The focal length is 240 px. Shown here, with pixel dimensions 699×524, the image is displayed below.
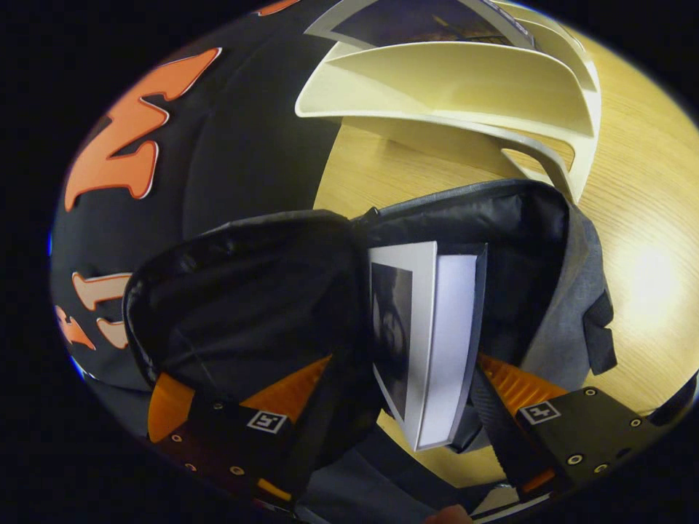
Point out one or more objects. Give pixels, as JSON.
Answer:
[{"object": "grey photo cover", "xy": [427, 343]}]

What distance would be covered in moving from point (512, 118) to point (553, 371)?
0.29 metres

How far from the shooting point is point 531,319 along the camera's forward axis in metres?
0.14

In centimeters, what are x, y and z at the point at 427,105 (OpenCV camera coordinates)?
(9.1, -23.9, 23.2)

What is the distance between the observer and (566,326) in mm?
111

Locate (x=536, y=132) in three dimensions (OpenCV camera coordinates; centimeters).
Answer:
(17.6, -15.3, 13.9)

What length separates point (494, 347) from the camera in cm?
16.2

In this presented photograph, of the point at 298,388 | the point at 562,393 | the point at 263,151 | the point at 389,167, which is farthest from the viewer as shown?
the point at 263,151

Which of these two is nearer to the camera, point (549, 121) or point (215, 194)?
point (549, 121)

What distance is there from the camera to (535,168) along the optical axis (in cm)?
15.0

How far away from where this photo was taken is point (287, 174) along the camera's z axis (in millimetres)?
509

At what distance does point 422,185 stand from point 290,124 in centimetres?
36.4

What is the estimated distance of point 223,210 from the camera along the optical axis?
1.503 ft

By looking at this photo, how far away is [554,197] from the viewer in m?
0.10

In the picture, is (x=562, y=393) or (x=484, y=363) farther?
(x=484, y=363)

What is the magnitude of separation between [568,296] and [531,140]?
130mm

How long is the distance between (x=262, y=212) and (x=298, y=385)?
501mm

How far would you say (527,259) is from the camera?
0.14 m
